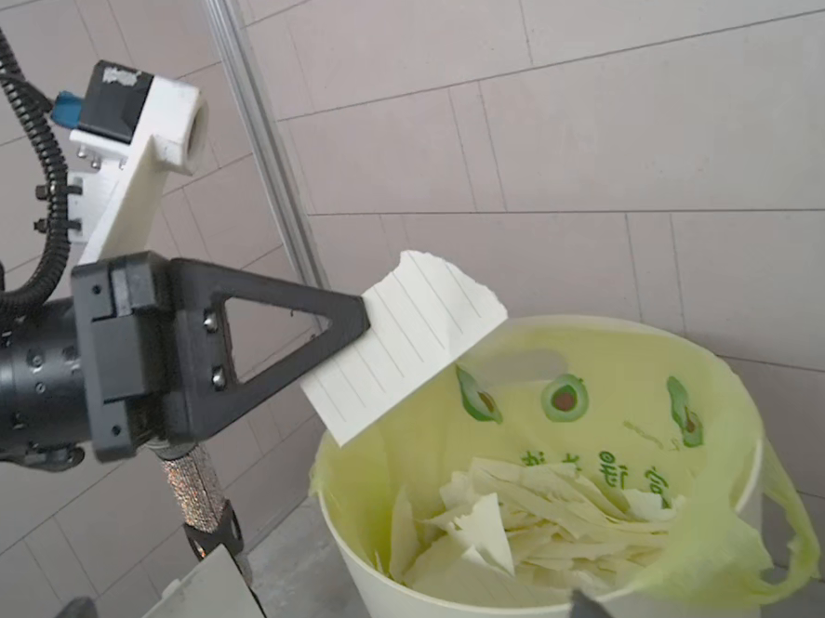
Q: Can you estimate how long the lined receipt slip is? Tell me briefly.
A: About 0.083 m, I think.
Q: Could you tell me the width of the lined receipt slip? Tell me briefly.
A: About 0.040 m, judging by the image.
